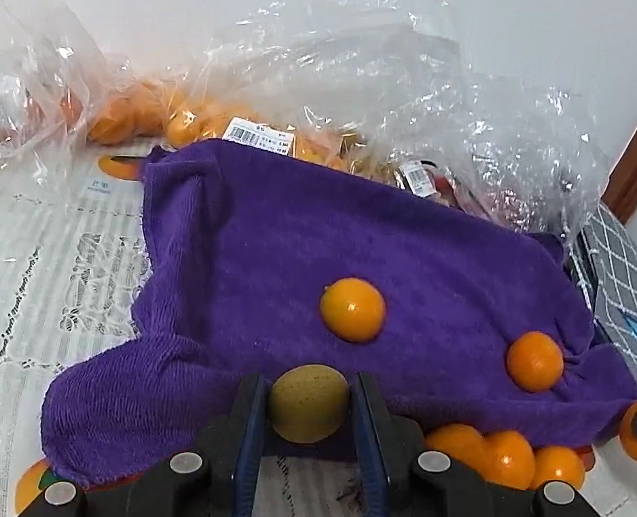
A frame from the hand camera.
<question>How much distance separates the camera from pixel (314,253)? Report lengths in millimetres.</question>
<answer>The camera sees pixel (314,253) at a depth of 278 millimetres.</answer>
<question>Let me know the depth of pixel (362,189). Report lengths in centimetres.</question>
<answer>The range from the camera to pixel (362,189) is 32.5 centimetres.</answer>
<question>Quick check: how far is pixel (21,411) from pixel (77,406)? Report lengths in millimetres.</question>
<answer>The real-world distance between pixel (21,411) and pixel (77,406) is approximately 36 millimetres.</answer>
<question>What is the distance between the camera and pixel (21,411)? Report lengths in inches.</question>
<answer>The camera sees pixel (21,411) at a depth of 4.9 inches.</answer>
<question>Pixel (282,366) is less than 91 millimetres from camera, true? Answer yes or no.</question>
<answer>No</answer>
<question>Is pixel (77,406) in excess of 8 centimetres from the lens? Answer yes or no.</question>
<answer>Yes</answer>
